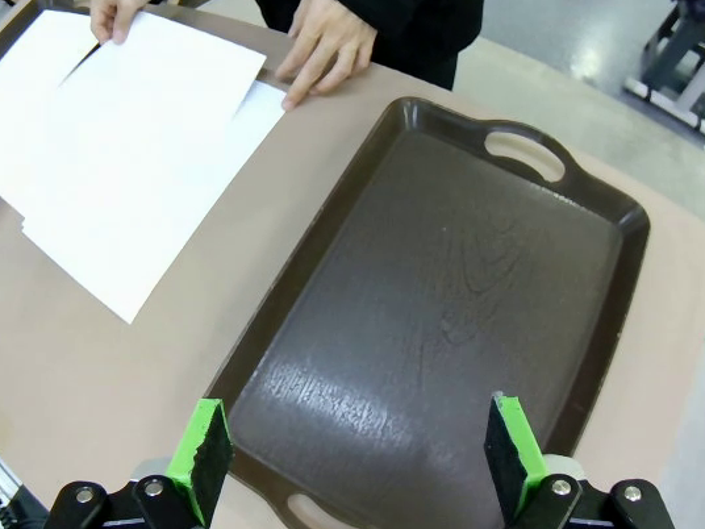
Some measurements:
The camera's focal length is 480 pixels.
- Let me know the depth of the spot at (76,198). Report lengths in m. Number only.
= 0.479
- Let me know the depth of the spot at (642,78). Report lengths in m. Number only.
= 1.647
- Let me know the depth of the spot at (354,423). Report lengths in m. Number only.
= 0.379
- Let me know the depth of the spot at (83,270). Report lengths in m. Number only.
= 0.447
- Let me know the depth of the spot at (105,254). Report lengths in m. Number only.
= 0.452
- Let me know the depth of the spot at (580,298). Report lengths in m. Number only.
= 0.403
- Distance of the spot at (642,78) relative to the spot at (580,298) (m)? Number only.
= 1.810
